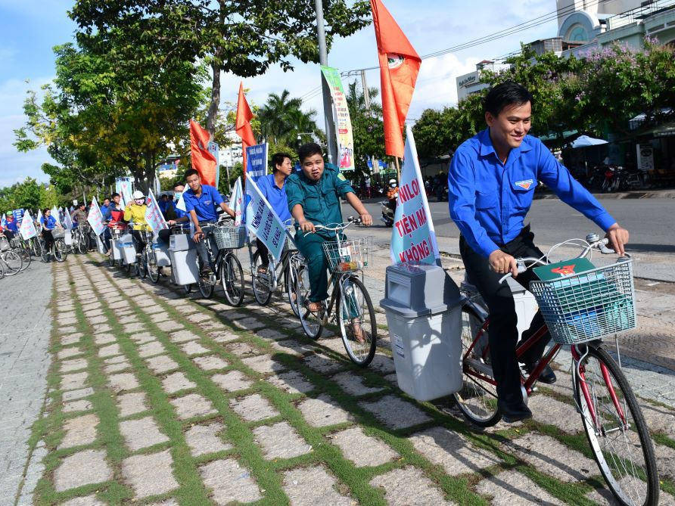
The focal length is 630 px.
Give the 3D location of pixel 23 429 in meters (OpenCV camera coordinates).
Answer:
(-2.33, 1.31, 4.71)

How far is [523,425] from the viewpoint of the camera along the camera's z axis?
146 inches

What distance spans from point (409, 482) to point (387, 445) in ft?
1.52

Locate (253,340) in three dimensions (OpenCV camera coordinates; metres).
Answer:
(-0.87, 0.91, 6.56)

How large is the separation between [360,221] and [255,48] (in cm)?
1069

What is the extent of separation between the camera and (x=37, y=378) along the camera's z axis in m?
6.15

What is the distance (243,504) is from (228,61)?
13.3m

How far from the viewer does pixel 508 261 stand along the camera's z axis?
111 inches

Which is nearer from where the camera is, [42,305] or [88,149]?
[42,305]

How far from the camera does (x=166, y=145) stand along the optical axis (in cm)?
2396

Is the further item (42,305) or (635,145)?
(635,145)

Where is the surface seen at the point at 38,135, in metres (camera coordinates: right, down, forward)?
(-12.29, -4.82, 26.03)

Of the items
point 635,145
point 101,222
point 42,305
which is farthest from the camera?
point 635,145

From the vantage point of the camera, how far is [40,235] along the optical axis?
2258 cm

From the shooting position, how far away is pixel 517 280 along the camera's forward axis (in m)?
3.30

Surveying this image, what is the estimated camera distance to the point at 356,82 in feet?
184

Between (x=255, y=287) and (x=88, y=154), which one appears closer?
(x=255, y=287)

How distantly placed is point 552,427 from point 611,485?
0.82 metres

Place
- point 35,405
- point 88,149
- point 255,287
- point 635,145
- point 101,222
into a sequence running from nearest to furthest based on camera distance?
1. point 35,405
2. point 255,287
3. point 101,222
4. point 88,149
5. point 635,145

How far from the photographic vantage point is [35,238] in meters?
22.9

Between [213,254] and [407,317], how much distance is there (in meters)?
6.15

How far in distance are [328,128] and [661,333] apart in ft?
26.7

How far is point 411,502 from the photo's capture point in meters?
3.01
